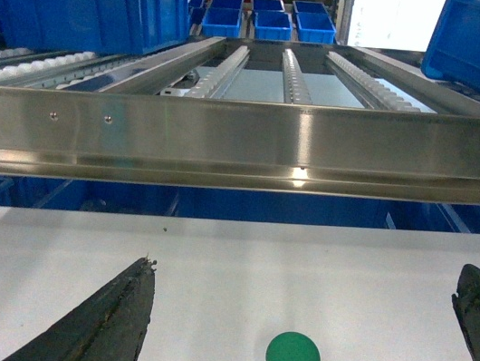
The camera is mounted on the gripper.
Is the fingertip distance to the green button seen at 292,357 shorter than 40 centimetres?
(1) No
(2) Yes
2
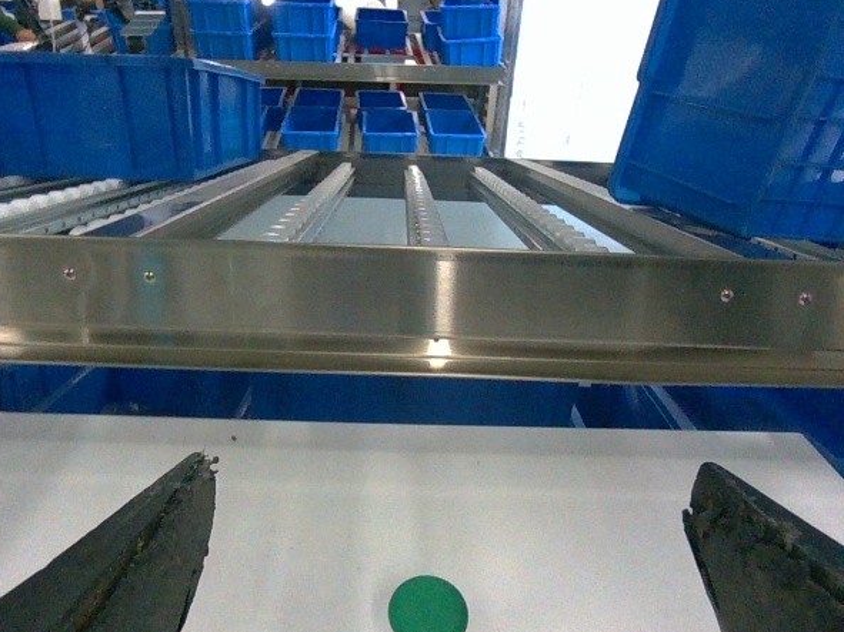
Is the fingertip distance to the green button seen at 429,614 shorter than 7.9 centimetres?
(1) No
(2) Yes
1
